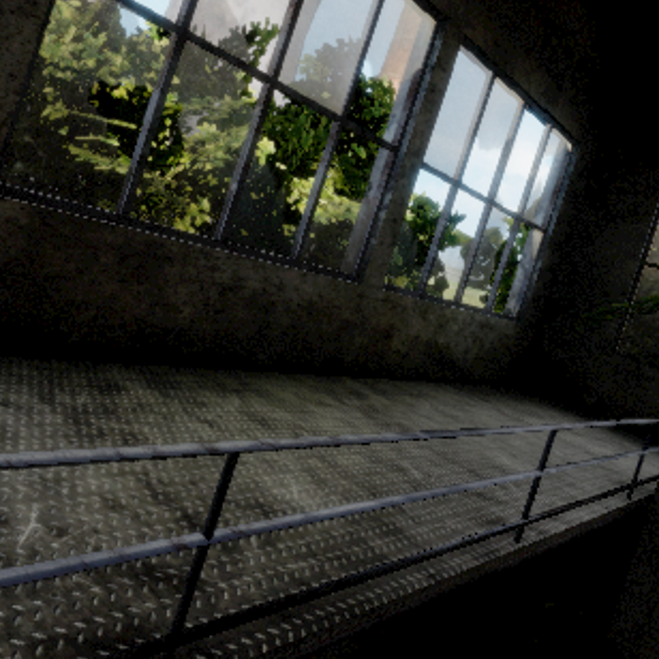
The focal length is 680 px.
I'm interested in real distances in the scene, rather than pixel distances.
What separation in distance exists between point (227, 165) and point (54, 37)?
3.40m

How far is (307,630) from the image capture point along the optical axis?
2.48 metres

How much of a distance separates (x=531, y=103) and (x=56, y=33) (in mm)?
6810

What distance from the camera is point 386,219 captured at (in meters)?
6.51

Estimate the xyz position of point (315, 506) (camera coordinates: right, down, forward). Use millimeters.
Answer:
(-82, 836, 3524)

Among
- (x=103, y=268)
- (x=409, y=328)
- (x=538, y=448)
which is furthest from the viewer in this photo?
(x=409, y=328)

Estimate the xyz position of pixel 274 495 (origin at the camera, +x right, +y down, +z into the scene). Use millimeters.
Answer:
(-277, 778, 3465)

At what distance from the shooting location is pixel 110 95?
9.77m

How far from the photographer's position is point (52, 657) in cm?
190

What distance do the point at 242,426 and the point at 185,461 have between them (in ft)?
2.79

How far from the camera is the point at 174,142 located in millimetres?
10759

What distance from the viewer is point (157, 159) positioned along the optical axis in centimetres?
1023

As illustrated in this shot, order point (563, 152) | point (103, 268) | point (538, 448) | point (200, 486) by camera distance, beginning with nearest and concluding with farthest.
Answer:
point (200, 486)
point (103, 268)
point (538, 448)
point (563, 152)

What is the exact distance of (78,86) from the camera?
30.6 feet

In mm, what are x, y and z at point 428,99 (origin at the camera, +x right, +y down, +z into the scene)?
(946, -2210, 6391)

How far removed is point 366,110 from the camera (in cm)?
1981

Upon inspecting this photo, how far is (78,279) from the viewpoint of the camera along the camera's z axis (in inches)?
163

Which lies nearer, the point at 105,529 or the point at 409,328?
the point at 105,529

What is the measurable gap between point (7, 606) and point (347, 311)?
4.75 metres

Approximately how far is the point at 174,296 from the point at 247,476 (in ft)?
5.57

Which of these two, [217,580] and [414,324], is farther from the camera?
[414,324]

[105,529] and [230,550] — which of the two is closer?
[105,529]

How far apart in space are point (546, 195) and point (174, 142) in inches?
228
